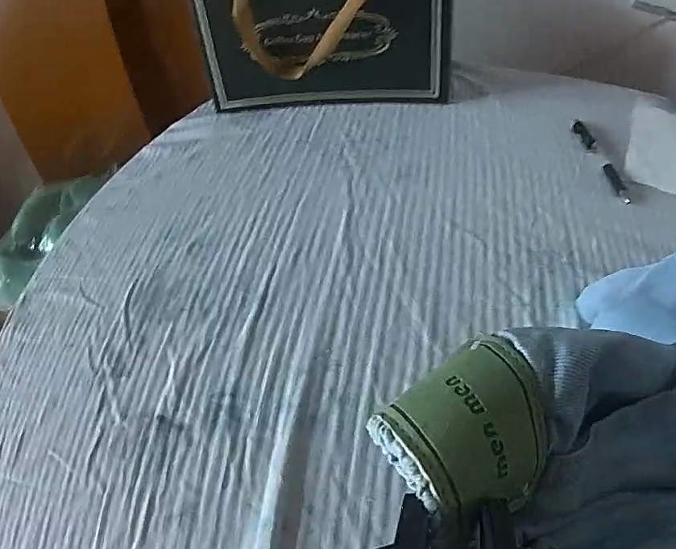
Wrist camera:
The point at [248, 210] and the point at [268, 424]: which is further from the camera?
the point at [248, 210]
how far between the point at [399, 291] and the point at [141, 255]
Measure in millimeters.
238 mm
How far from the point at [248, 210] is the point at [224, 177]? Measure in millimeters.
64 mm
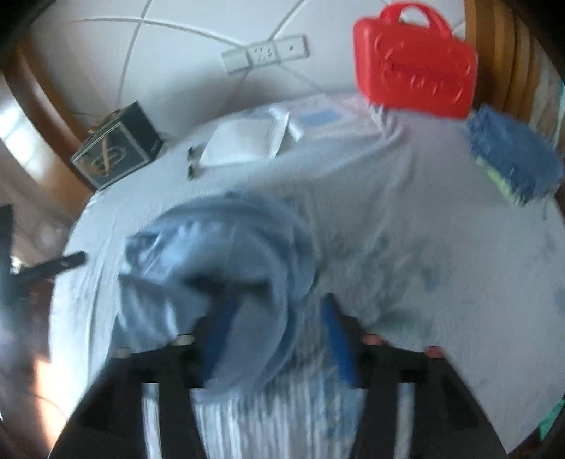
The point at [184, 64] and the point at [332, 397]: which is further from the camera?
the point at [184, 64]
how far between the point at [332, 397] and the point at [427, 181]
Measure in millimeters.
322 mm
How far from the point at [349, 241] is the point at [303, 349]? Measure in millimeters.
136 mm
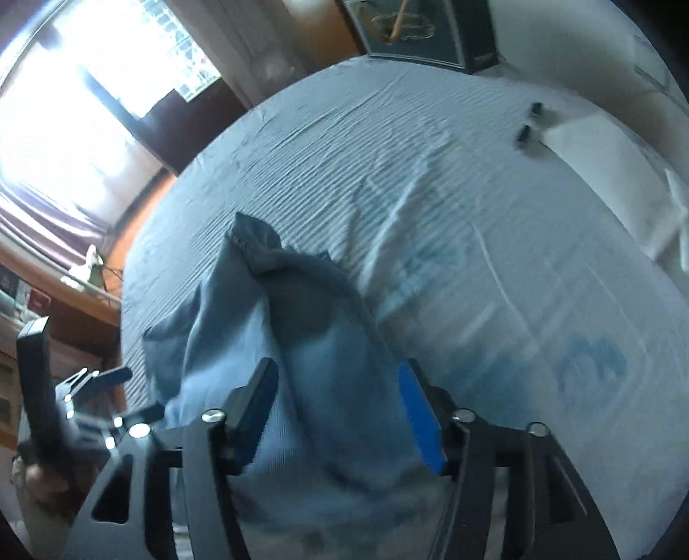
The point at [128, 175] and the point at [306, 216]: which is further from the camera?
the point at [128, 175]
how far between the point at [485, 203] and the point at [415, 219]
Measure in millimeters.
63 mm
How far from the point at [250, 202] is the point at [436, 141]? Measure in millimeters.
238 mm
